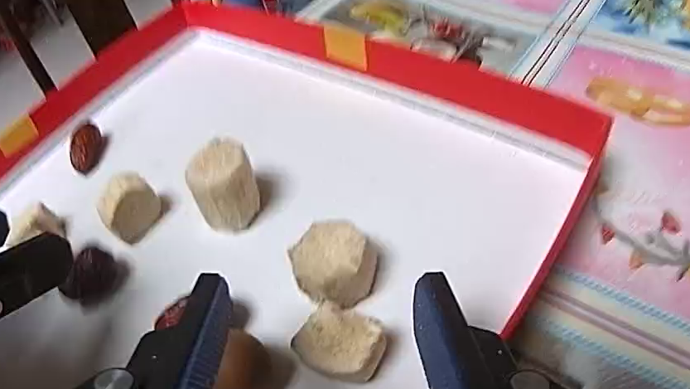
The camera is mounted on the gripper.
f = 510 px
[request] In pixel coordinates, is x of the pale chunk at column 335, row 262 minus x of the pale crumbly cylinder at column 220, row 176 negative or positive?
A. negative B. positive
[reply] B.
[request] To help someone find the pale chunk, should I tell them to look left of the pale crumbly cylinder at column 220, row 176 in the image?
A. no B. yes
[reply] A.
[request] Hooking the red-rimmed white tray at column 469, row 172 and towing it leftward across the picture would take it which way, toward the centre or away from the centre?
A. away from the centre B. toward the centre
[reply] B.
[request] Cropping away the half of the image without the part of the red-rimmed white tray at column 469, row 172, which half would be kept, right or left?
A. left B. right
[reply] B.
